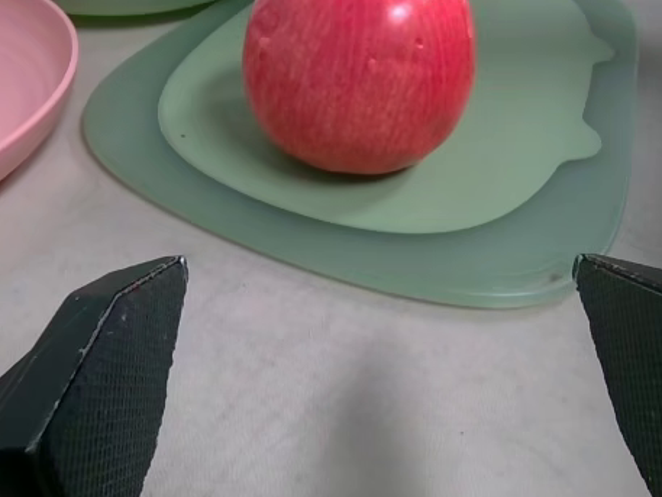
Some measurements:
the red apple located at column 359, row 51 compared to point column 151, row 278, nearer	Point column 151, row 278.
distance from camera to point column 331, row 483	12.9 centimeters.
point column 141, row 181 compared to point column 152, row 393, nearer	Point column 152, row 393.
point column 97, row 122 range from camera	21.2 centimeters.
sensor-to-point column 574, row 213 distance	20.0 centimeters.
